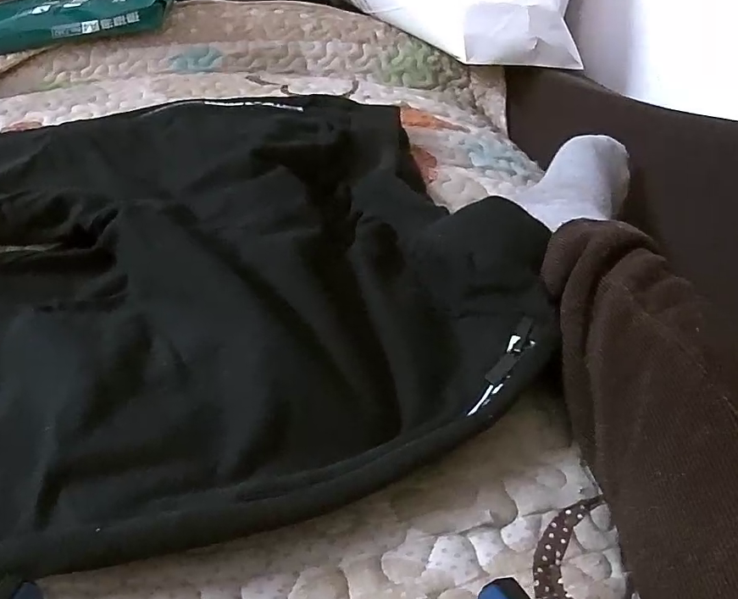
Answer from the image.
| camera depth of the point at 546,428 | 22 cm |
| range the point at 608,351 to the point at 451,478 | 8 cm |
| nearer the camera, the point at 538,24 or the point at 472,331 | The point at 472,331 |
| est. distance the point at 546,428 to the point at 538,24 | 48 cm |
